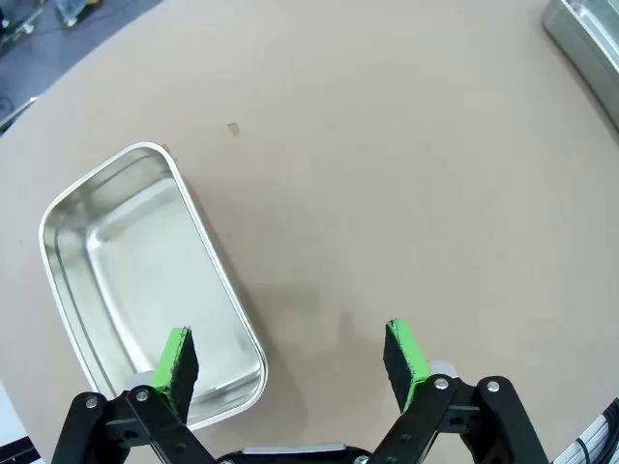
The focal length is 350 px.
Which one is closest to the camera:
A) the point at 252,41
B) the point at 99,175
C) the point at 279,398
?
the point at 99,175

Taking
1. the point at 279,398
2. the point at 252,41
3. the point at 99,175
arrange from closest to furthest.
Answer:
the point at 99,175 → the point at 279,398 → the point at 252,41

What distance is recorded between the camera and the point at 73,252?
10.10 inches

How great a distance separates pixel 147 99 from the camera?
27.2 centimetres

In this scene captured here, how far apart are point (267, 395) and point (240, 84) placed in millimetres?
246

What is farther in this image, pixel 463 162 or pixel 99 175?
pixel 463 162

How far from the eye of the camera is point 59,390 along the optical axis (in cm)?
24.7

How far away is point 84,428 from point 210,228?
193mm

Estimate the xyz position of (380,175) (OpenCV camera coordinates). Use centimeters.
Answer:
(5.2, -4.6, 25.4)

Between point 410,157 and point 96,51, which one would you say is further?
point 96,51

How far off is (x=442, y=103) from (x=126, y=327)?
314 mm

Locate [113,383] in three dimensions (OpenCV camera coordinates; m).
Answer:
(-0.148, 0.111, 0.220)

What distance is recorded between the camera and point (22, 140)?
0.912 feet

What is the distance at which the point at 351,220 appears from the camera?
25.1cm

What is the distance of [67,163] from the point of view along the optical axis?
10.64 inches

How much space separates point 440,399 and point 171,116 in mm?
279

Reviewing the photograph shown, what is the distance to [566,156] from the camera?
0.25 m

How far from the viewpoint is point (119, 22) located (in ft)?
3.69

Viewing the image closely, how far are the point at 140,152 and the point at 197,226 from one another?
66 millimetres

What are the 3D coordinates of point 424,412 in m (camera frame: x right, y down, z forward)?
(0.031, 0.048, 0.084)

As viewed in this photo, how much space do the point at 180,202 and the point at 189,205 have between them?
43 mm

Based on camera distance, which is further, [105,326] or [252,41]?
[252,41]

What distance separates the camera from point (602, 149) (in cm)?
24.6
